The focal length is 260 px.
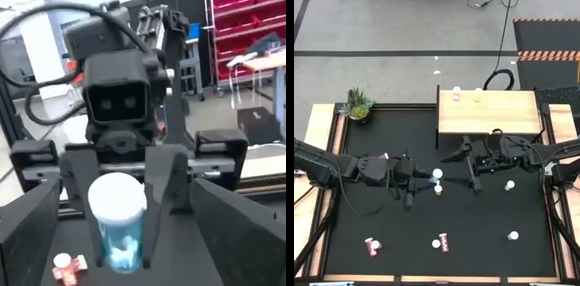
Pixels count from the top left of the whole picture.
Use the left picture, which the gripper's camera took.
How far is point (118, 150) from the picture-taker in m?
0.212

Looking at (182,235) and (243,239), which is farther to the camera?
(182,235)

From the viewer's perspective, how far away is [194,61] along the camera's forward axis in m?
4.288

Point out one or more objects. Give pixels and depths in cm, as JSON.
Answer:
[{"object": "bottle", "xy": [117, 215], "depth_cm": 11.7}]

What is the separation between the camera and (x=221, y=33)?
410.0 cm

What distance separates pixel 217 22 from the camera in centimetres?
408.1

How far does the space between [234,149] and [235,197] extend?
12.6 centimetres

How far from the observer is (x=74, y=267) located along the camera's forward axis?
47.3 cm

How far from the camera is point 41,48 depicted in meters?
4.455

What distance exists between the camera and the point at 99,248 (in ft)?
0.476

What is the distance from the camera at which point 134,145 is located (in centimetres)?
21.1

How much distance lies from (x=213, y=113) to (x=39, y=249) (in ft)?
12.226

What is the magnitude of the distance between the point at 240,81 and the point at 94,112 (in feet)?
14.506

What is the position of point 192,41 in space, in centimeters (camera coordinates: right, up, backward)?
(72.0, 154.4, -409.0)

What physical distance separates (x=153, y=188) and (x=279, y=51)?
8.974ft

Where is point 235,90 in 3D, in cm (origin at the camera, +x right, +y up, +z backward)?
(140.2, 82.6, -430.8)

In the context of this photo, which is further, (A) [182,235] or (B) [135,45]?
(A) [182,235]

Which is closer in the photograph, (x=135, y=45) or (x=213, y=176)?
(x=213, y=176)
